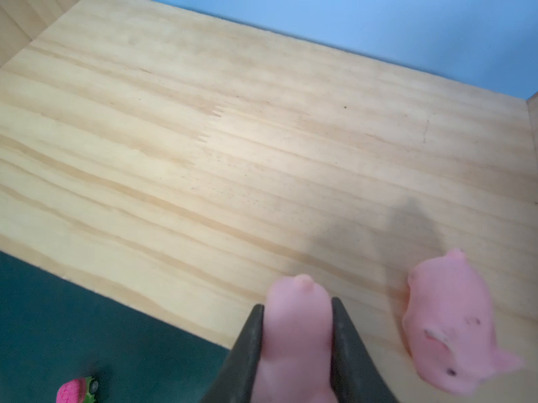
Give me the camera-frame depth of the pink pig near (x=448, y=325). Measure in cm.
8.3 centimeters.
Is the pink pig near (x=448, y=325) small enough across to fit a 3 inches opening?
Yes.
